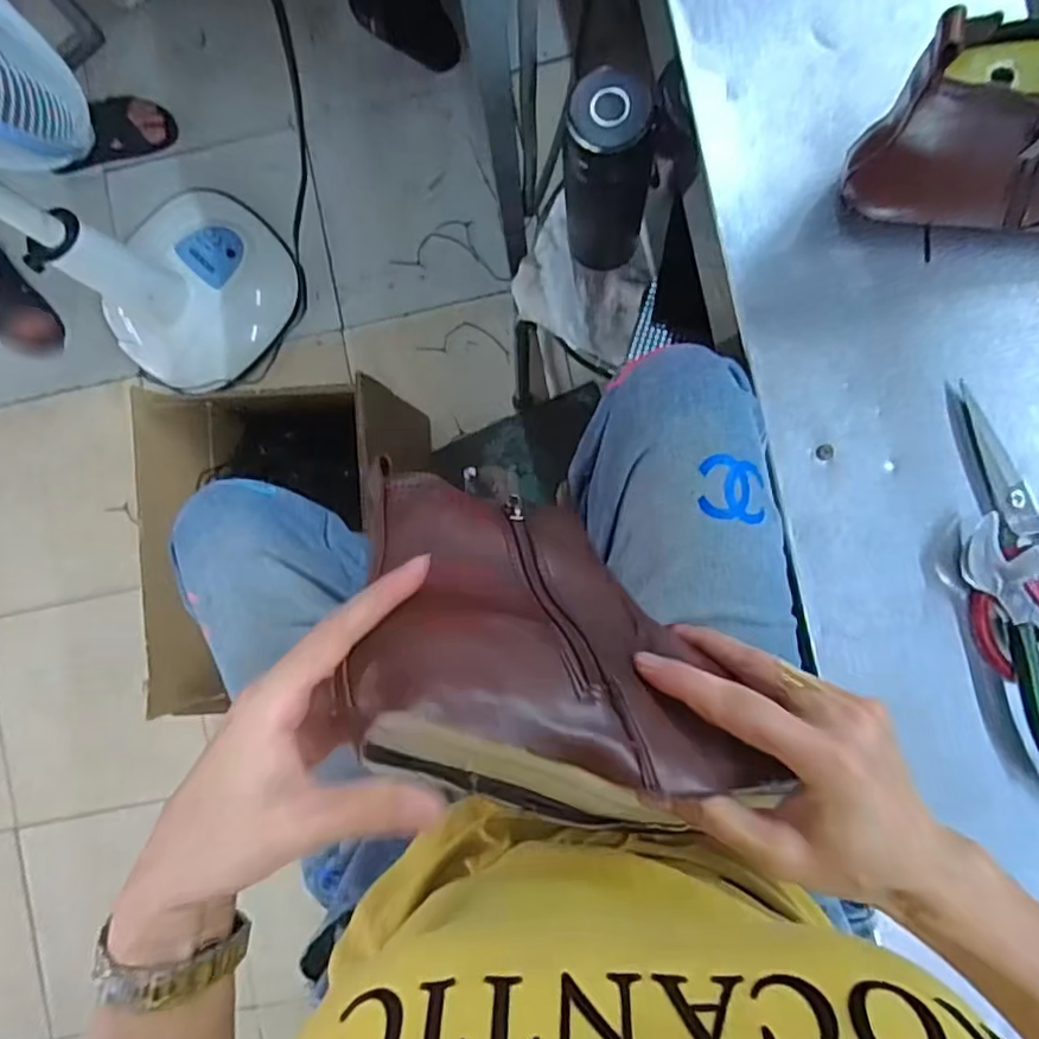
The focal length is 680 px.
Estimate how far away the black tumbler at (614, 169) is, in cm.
64.1
